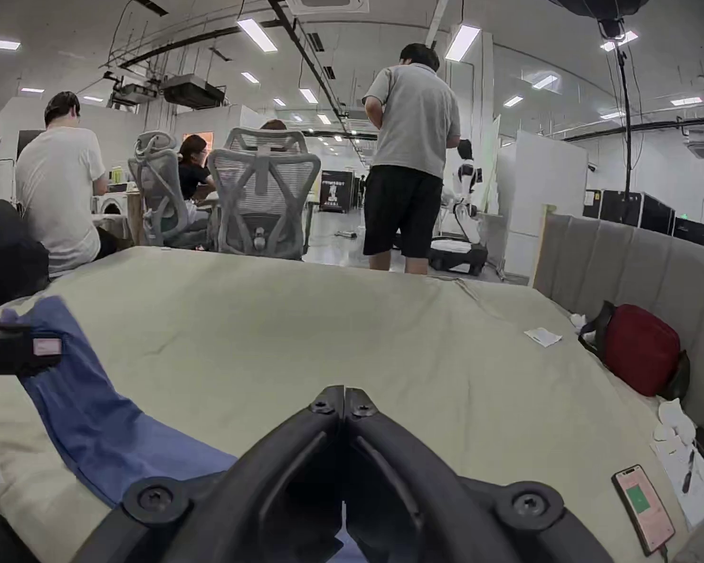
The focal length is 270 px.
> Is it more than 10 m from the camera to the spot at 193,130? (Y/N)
N
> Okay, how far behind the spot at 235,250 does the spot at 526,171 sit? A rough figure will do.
approximately 1.2 m
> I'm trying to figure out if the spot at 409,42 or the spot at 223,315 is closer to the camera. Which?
the spot at 223,315
